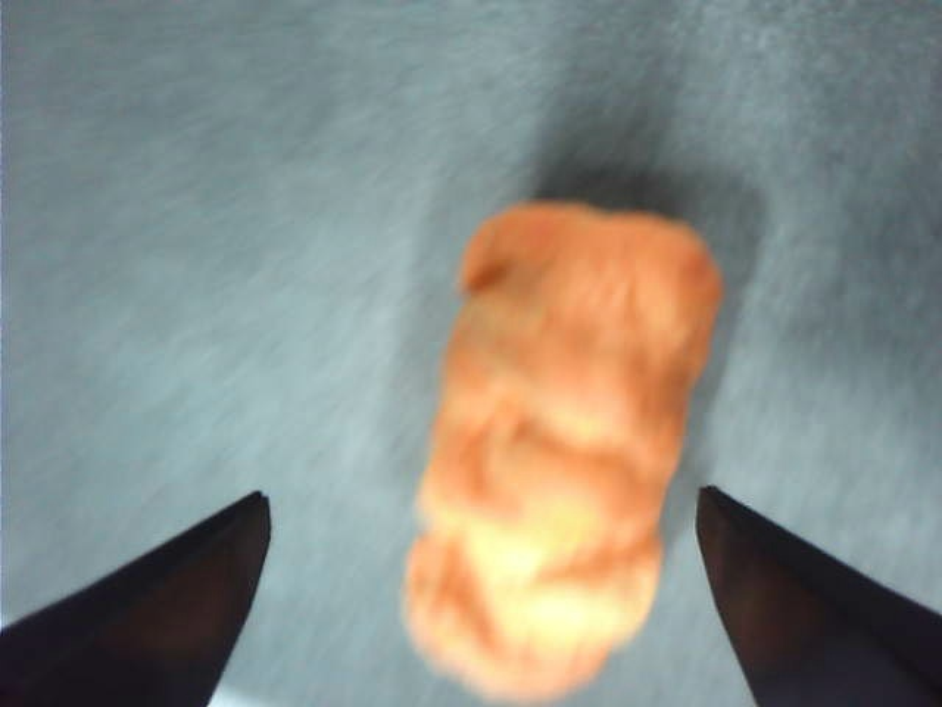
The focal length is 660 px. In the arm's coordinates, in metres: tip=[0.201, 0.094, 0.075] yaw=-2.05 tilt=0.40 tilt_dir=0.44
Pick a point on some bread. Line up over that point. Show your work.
Bread: at (560, 444)
Spot straight below the gripper: (500, 497)
Error right in the picture ≈ 0.011 m
Error up in the picture ≈ 0.011 m
Picture right, in the arm's axes = (cos(yaw), sin(yaw)) = (cos(-2.05), sin(-2.05)) = (-0.461, -0.887)
Picture up, in the arm's axes = (-sin(yaw), cos(yaw)) = (0.887, -0.461)
Move = error right × picture right + error up × picture up = 0.011 × (-0.461, -0.887) + 0.011 × (0.887, -0.461) = (0.005, -0.015) m
New position = tip + move = (0.201, 0.094) + (0.005, -0.015) = (0.206, 0.079) m
Length of the move = √(0.005² + (-0.015)²) = 0.016 m
Lined up already (within 0.02 m)? 0.016 < 0.02, so yes
